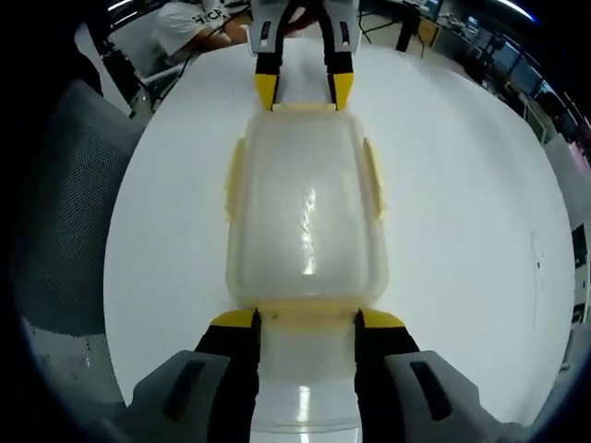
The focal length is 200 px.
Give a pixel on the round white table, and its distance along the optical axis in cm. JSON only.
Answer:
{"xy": [462, 231], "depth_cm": 13.9}

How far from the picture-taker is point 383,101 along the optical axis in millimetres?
191

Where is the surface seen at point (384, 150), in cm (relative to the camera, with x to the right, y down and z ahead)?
(7.7, -7.0, 16.4)

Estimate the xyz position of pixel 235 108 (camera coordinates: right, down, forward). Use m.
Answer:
(-0.077, -0.133, 0.185)

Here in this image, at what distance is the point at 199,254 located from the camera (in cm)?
13.4

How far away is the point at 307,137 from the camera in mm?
167

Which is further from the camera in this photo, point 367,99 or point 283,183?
point 367,99

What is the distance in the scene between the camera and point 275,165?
15.8 centimetres

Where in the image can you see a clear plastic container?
[305,208]

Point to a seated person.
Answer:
(199, 23)

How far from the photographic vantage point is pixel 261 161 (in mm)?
160

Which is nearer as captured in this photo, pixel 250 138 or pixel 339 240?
pixel 339 240

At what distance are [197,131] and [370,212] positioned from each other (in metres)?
0.195

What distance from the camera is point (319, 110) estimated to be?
17.6 centimetres

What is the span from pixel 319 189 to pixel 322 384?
14.7 cm

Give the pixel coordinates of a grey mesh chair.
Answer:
(65, 212)

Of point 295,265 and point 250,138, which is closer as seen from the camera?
point 295,265

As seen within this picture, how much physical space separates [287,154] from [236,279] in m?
0.109

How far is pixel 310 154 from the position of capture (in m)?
0.161

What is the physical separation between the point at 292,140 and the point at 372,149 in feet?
0.241

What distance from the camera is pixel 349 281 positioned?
0.412 ft
